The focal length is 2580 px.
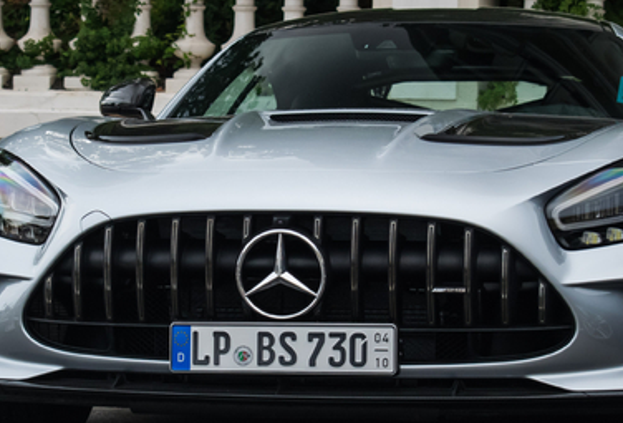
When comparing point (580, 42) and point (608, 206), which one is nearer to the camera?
point (608, 206)

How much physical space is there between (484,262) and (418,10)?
10.1 feet

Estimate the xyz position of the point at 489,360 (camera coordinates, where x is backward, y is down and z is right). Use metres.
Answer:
(-6.51, 0.38, 0.45)

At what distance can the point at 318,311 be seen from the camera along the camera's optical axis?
653 cm

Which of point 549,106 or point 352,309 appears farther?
point 549,106

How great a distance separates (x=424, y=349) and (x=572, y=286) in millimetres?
413

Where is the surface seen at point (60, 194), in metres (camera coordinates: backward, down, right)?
(-6.98, -0.04, -0.68)

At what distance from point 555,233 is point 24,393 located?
4.99 feet

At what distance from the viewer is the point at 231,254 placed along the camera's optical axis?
21.8 ft

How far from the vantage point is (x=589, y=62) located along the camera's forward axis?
8746 mm

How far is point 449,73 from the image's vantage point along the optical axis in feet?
28.9

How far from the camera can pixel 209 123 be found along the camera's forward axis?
7758mm

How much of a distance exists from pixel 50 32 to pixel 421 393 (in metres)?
8.76

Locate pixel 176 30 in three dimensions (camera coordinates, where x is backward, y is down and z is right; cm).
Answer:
(-1505, -106, -79)

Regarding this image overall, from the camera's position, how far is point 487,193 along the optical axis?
6.57 meters

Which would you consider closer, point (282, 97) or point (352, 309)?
point (352, 309)

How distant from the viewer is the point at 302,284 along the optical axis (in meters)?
6.53

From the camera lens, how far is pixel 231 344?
6.60 m

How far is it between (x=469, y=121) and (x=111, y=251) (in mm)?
1301

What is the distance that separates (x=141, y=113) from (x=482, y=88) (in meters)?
1.22

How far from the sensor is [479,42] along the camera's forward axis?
8902mm
